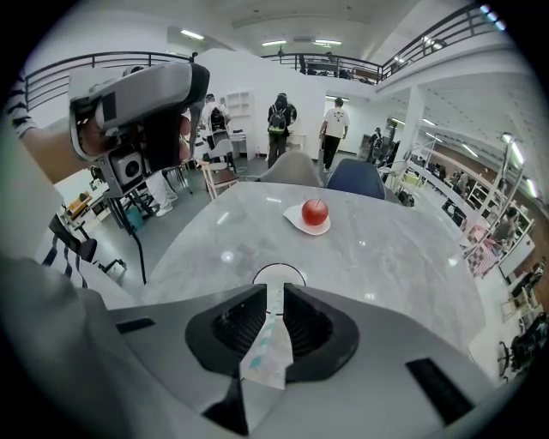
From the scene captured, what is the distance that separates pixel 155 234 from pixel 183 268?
1836mm

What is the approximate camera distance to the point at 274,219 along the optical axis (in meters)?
0.430

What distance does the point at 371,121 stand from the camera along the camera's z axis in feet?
11.535

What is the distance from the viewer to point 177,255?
306 mm

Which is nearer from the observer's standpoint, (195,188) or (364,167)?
(364,167)

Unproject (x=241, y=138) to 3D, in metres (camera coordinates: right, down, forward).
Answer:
(-0.841, -2.064, 2.879)

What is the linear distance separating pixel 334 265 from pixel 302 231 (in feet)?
0.449

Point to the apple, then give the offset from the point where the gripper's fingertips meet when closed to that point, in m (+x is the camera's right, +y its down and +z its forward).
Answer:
(314, 211), offset (0.120, -0.080, 0.255)

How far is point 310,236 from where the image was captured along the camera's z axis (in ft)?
1.225

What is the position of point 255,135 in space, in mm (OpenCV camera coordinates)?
(-576, -2488, 3341)

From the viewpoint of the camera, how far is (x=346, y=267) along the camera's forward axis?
29.2 cm

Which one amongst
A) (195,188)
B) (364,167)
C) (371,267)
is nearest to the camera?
(371,267)

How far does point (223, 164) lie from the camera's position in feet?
5.987

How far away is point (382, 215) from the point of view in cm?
44.9

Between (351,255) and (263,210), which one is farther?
(263,210)

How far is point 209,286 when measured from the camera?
25.3 centimetres

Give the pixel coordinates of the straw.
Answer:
(267, 345)

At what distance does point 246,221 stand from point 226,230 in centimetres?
7.0

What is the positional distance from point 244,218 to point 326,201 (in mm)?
335
